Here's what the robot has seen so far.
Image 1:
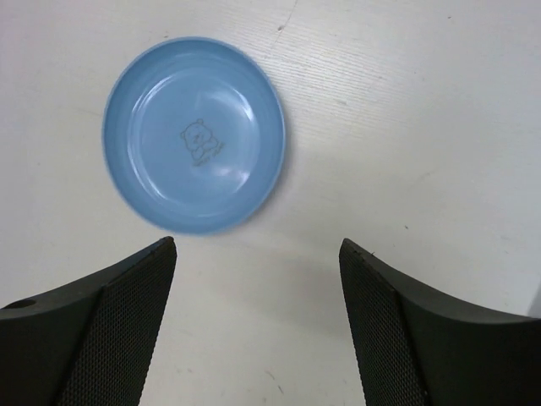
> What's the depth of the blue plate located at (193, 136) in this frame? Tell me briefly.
Roughly 35.9cm from the viewpoint.
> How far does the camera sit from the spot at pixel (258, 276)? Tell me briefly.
Roughly 37.9cm from the viewpoint.
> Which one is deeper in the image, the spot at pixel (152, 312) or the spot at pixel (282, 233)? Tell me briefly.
The spot at pixel (282, 233) is more distant.
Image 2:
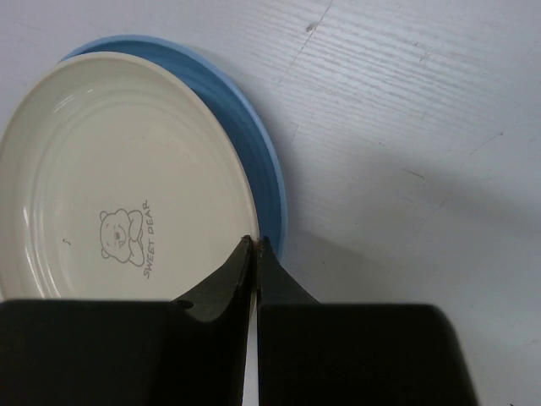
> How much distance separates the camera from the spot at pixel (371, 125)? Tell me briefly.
Close to 17.9cm.
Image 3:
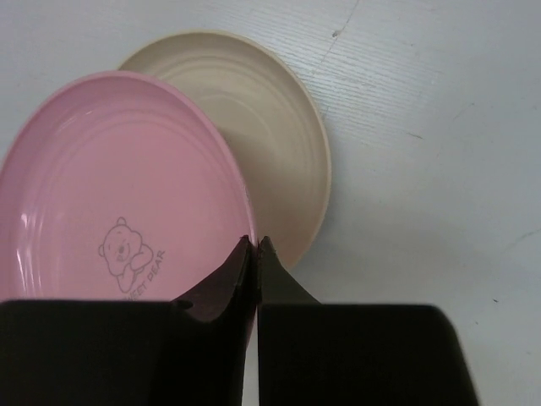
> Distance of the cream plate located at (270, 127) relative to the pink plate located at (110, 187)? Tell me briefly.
It comes to 12.7cm.
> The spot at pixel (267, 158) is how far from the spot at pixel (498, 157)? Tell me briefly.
Estimated: 17.0cm.
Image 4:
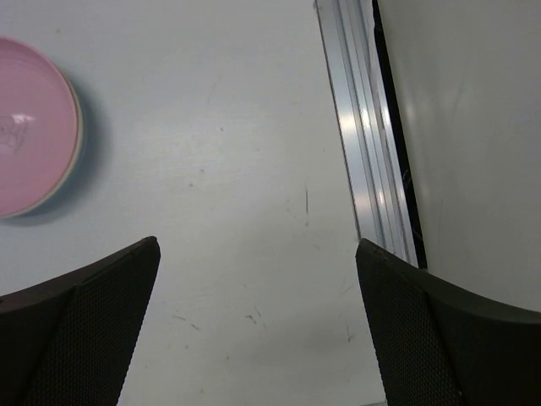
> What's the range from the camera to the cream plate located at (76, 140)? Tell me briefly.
36.8cm or so.
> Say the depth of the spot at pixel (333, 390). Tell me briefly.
Approximately 40.1cm.
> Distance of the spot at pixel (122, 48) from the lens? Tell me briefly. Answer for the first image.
It's 36.1cm away.
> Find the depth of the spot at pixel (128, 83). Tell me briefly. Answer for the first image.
Depth: 34.8cm.
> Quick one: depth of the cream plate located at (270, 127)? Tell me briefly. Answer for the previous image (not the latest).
Roughly 26.2cm from the viewpoint.
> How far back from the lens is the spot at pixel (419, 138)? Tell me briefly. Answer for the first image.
That's 32.5cm.
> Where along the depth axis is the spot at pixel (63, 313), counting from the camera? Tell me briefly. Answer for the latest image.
8.1cm.
